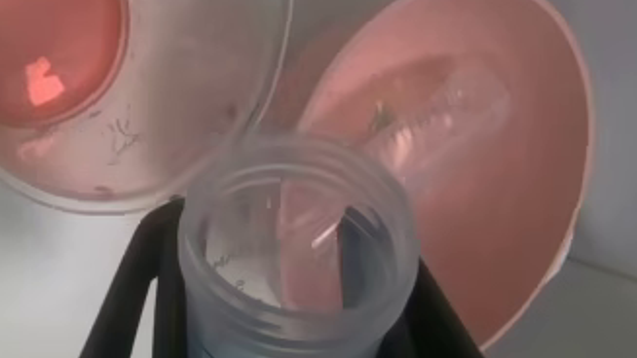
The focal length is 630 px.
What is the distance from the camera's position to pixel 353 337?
9.1 centimetres

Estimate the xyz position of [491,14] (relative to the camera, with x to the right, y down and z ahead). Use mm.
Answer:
(60, -58, 247)

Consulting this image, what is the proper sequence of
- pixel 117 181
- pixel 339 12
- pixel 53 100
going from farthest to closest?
1. pixel 339 12
2. pixel 117 181
3. pixel 53 100

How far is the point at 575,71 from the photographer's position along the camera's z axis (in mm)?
263

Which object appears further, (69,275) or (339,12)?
(339,12)

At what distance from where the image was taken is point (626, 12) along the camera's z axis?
311 millimetres

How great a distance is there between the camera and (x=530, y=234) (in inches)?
11.47

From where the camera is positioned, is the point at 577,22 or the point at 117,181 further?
the point at 577,22

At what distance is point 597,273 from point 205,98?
0.977ft

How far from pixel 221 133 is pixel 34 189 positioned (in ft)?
0.258

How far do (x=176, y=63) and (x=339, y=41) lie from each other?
70mm

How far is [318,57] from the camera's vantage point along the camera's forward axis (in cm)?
21.2

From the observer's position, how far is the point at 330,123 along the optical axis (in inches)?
10.89

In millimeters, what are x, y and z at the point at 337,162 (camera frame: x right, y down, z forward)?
(3, -3, 115)

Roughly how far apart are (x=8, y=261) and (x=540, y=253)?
219mm

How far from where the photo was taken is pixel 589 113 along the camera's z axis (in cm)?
27.1

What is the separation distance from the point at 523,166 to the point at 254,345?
225 mm

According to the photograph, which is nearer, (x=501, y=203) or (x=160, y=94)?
(x=160, y=94)

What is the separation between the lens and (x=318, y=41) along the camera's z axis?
0.754 ft

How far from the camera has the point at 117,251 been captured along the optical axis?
0.804 feet

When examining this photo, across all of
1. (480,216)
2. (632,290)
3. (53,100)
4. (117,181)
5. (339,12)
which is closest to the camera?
(53,100)

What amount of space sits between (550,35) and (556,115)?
38 mm

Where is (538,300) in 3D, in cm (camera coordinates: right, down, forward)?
(15.9, 9.0, 48.6)
